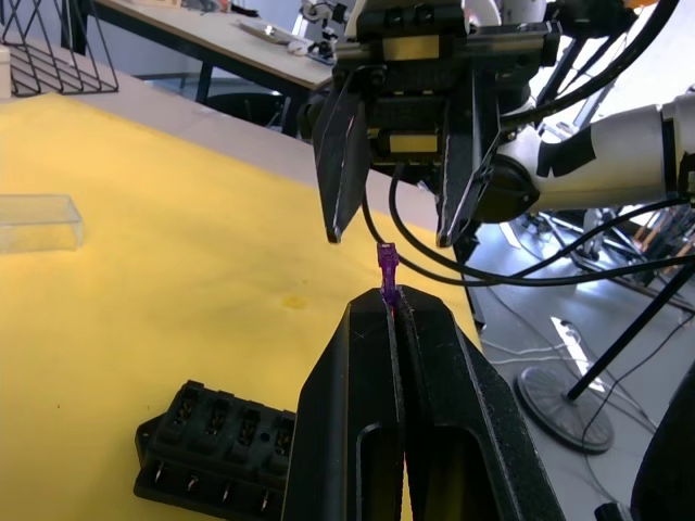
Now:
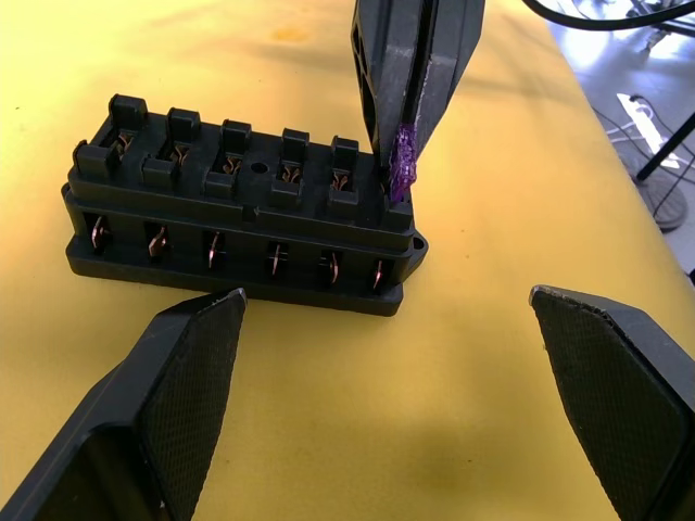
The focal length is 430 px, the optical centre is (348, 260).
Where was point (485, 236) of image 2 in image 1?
hidden
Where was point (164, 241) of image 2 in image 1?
[198, 483]
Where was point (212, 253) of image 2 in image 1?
[226, 493]
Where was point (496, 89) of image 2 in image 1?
hidden
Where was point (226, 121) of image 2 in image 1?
[250, 401]
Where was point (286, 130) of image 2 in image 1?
[284, 411]
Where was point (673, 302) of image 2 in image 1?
out of view
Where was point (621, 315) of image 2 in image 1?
out of view
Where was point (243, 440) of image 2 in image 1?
out of view
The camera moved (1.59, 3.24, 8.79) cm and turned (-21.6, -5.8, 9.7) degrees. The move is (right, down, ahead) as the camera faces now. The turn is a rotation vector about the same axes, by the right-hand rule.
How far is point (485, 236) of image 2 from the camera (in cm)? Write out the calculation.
In image 1: hidden, so can't triangulate
Depth by eye ≈ 15.1 cm
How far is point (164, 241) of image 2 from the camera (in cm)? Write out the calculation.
In image 1: (198, 483)
Lens distortion: small
Without the rotation = (198, 483) rotated by (21.6, 5.8, -9.7) degrees = (281, 316)
Shift in x = 281 - 164 = 117 px
Pixels from centre = 281 - 348 = -67 px
Depth = (focal length × move right - pixels from centre × move ahead) / shift = (430 × 1.59 - (-67) × 8.79) / 117 = (683.7 - (-588.93)) / 117 = 1272.63 / 117 = 10.9 cm
